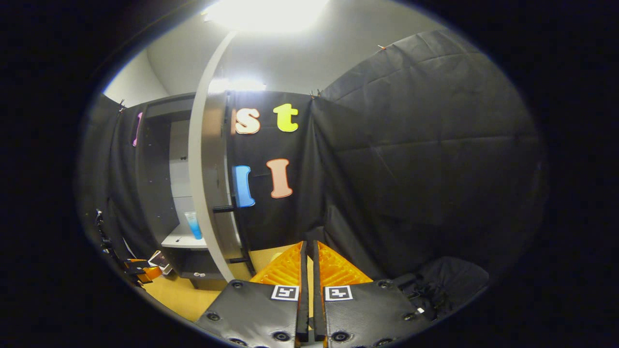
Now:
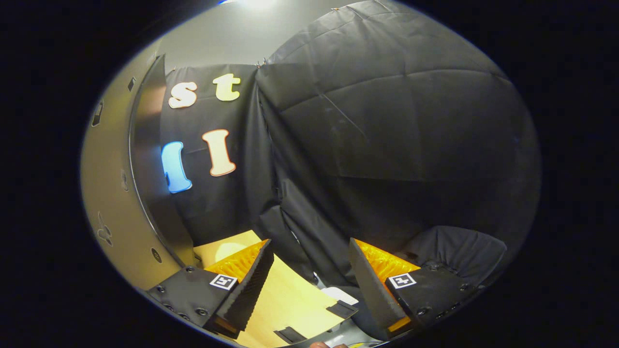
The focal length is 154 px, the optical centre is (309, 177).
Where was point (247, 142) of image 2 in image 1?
[304, 171]
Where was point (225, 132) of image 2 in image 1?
[286, 162]
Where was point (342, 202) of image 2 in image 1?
[376, 231]
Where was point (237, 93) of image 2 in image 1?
[295, 124]
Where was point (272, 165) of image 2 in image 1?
[323, 192]
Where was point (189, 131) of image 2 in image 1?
[255, 157]
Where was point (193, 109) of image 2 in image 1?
[257, 137]
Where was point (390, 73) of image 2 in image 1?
[426, 139]
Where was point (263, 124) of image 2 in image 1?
[319, 156]
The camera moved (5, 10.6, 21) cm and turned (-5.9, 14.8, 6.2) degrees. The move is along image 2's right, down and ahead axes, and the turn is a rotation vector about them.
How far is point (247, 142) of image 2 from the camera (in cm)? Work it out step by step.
In image 1: (304, 171)
Lens distortion: too large to triangulate
Depth ≈ 94.3 cm
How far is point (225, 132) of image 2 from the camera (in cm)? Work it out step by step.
In image 1: (286, 162)
Lens distortion: too large to triangulate
Depth ≈ 84.3 cm
